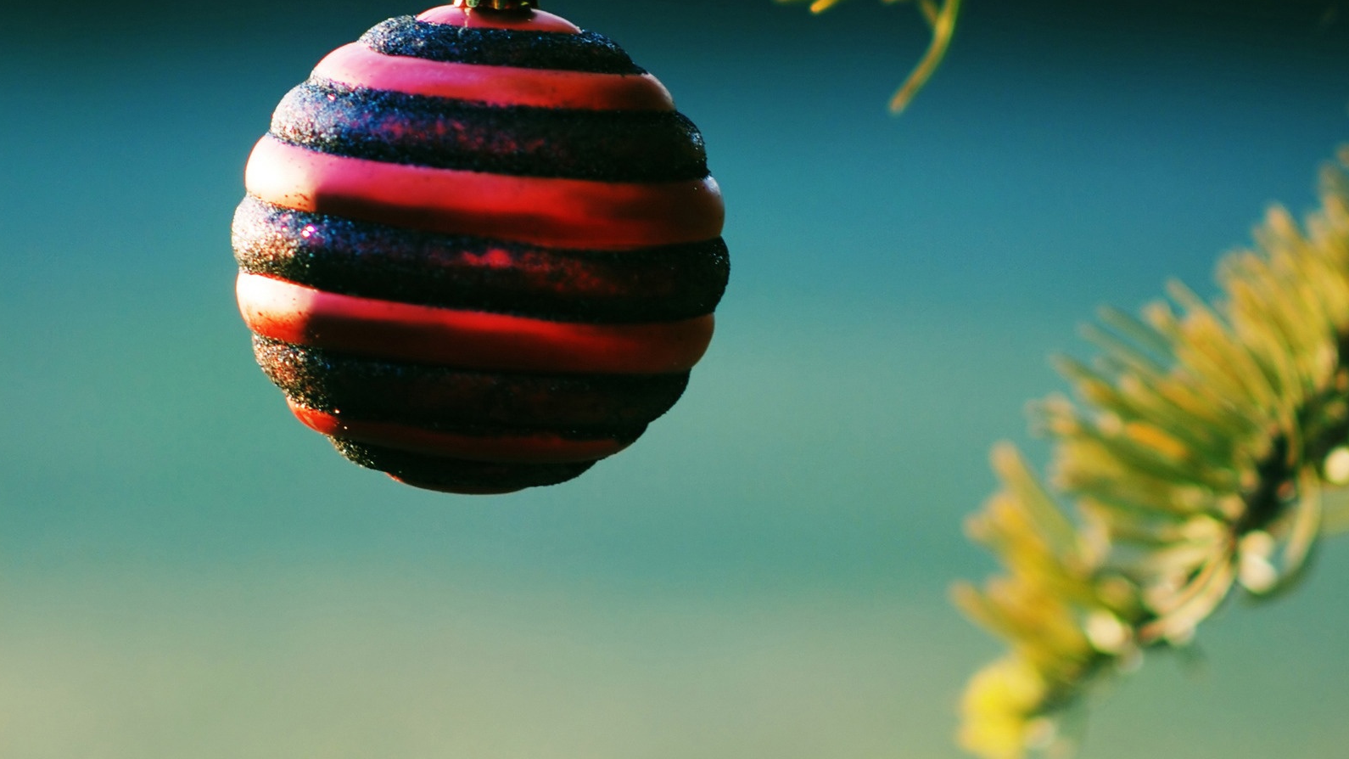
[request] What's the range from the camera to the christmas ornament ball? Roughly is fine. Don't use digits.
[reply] two hundred ninety millimetres
